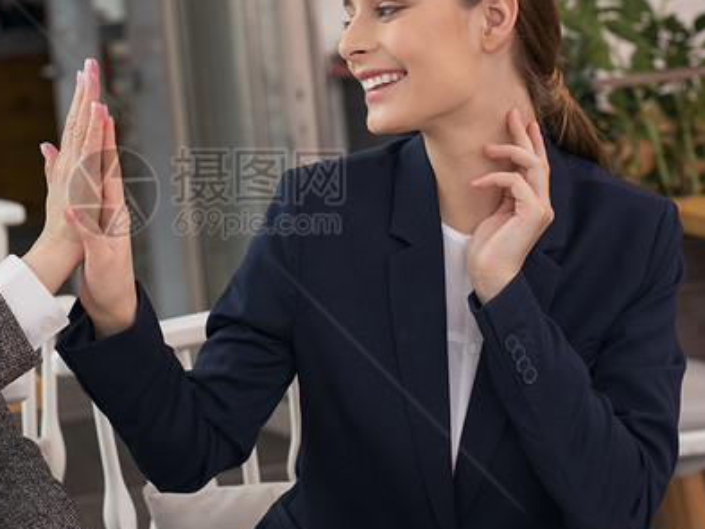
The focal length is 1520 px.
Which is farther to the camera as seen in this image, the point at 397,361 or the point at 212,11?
the point at 212,11

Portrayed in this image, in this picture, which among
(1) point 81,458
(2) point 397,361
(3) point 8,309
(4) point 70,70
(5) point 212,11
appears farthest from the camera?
(4) point 70,70

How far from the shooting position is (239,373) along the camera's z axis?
1.54 metres

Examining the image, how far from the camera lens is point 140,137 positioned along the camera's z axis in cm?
558

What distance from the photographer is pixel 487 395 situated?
1.45m

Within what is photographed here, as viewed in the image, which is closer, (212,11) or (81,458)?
(81,458)

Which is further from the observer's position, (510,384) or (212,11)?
(212,11)

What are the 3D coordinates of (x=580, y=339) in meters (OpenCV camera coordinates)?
(0.22, 0.07, 1.48)

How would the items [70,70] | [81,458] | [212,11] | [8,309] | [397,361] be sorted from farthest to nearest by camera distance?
1. [70,70]
2. [212,11]
3. [81,458]
4. [397,361]
5. [8,309]

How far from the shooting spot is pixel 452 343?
1504mm

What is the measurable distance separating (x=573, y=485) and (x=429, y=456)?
0.53 feet

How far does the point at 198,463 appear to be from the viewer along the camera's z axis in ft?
4.91

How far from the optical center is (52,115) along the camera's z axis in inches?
291

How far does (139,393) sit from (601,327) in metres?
0.45

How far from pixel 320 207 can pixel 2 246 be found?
1412 mm

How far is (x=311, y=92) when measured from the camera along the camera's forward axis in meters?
4.65

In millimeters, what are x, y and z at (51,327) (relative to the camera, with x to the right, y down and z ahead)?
(-253, 53, 1267)

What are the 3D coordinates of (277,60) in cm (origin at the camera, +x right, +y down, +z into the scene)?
(-24, -65, 480)

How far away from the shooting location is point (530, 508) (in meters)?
1.46

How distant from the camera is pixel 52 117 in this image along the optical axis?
7.38 metres

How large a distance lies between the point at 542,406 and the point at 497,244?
5.8 inches

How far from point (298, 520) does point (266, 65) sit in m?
3.35

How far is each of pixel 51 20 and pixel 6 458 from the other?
17.7ft
